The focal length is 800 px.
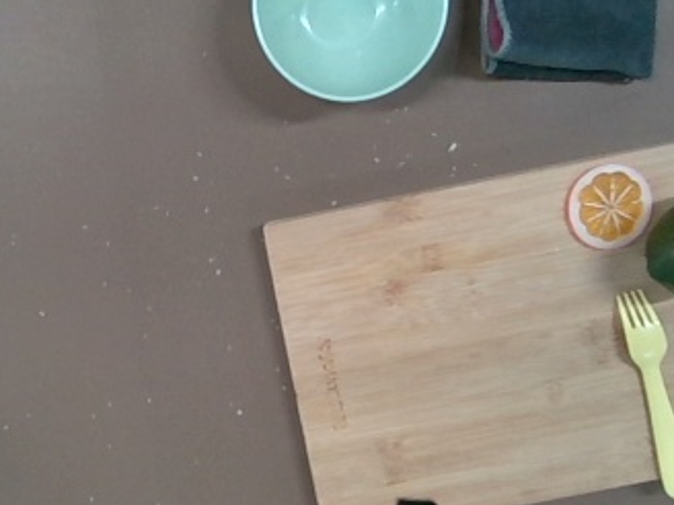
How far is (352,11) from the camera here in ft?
1.750

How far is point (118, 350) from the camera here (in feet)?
1.861

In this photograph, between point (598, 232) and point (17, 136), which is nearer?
point (17, 136)

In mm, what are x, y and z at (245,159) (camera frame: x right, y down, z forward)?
(-65, -66, 555)

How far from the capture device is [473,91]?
0.565 m

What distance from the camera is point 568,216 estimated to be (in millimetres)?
572

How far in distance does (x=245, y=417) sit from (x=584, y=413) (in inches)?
9.56

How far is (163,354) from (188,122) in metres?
0.169

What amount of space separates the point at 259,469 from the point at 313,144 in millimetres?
243

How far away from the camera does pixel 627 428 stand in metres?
0.607

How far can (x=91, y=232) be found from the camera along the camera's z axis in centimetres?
55.0

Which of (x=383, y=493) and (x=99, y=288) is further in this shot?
(x=383, y=493)

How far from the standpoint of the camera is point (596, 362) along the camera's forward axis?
1.954 feet

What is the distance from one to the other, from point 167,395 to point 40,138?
20.8 cm

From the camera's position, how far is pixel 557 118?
575mm

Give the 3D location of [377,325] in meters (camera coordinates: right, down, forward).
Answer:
(0.026, 0.051, 0.572)

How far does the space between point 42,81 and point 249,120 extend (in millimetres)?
148

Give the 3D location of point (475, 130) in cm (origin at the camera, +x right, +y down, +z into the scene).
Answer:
(9.4, -8.5, 57.0)

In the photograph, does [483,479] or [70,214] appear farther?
[483,479]

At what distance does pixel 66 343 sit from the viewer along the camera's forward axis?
56.2cm

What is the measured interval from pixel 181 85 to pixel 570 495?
408 millimetres
